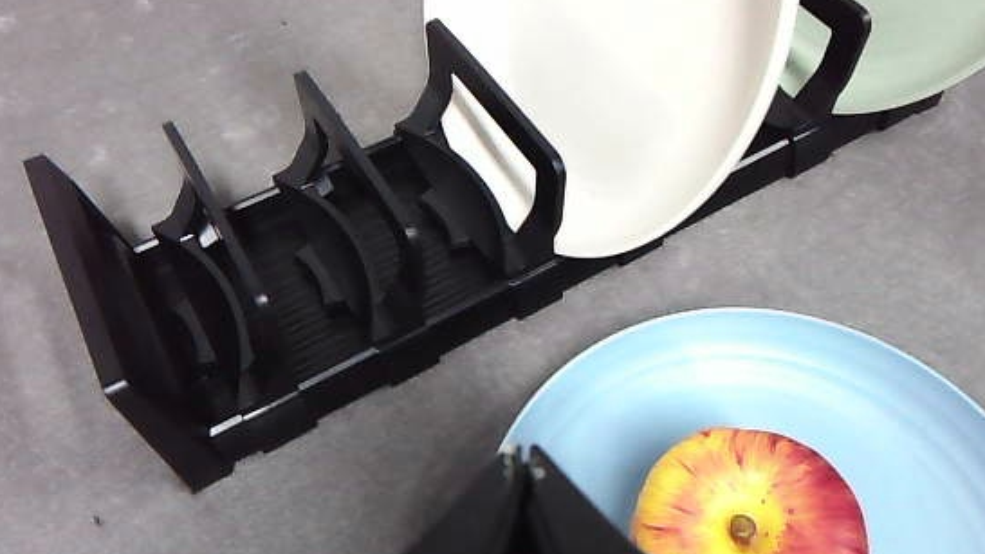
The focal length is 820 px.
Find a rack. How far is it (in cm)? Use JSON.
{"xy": [262, 311], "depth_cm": 27.5}
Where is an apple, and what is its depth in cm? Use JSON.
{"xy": [744, 513], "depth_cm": 23.5}
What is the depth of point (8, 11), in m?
0.487
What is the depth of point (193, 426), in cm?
29.6
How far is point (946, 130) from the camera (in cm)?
41.6
